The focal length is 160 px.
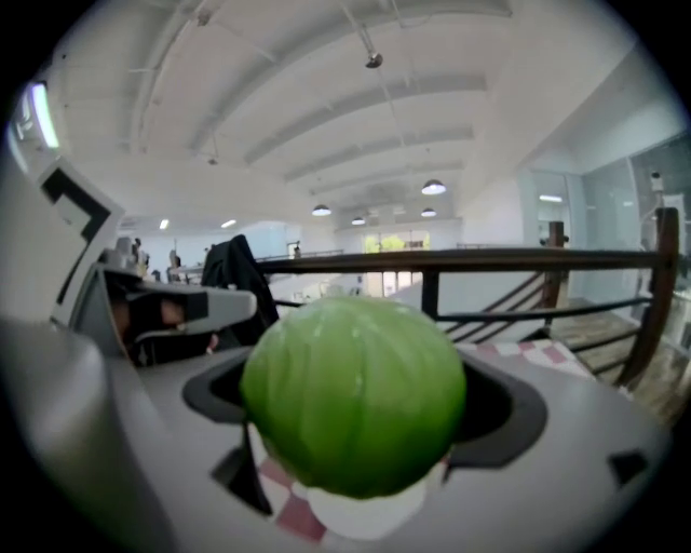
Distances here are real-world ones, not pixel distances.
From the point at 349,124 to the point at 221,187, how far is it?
3.246 metres

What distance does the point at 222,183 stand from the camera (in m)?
3.027

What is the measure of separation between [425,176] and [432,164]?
48.2cm

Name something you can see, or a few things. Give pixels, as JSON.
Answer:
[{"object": "cabbage", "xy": [353, 394]}, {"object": "white dish", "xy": [367, 521]}]

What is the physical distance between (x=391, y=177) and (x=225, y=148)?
172.30 inches

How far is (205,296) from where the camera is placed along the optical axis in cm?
8.4

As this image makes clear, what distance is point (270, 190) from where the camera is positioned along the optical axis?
4191mm

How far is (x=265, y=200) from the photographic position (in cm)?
417.0

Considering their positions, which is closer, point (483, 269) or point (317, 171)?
point (483, 269)

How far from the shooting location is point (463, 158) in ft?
10.625

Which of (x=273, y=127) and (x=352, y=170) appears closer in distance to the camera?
(x=273, y=127)

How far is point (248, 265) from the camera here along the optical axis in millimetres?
563

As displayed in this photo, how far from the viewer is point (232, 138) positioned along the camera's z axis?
89.34 inches

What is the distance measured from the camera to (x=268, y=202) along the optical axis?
168.84 inches

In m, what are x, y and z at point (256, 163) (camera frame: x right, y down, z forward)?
(-2.408, -2.790, 3.371)

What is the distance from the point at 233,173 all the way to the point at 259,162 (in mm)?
708

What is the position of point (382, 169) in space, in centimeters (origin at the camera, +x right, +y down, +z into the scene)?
(94.3, -298.0, 418.2)

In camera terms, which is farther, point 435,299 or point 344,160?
point 344,160
